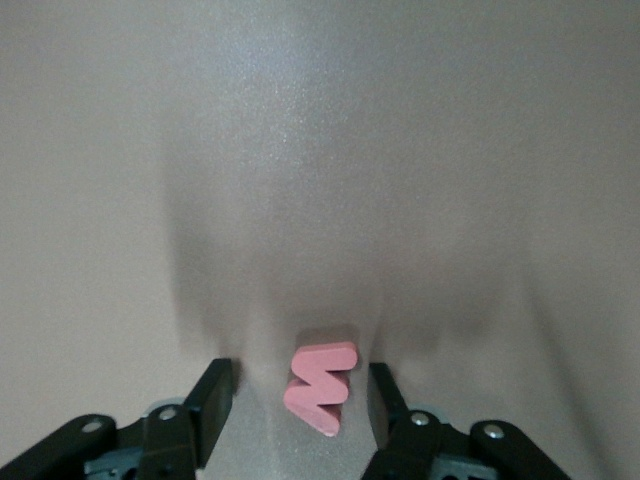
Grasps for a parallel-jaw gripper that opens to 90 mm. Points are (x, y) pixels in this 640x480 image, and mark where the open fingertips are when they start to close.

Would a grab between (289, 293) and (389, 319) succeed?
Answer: No

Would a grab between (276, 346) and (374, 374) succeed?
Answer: Yes

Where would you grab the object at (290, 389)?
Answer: [[263, 365], [376, 395]]

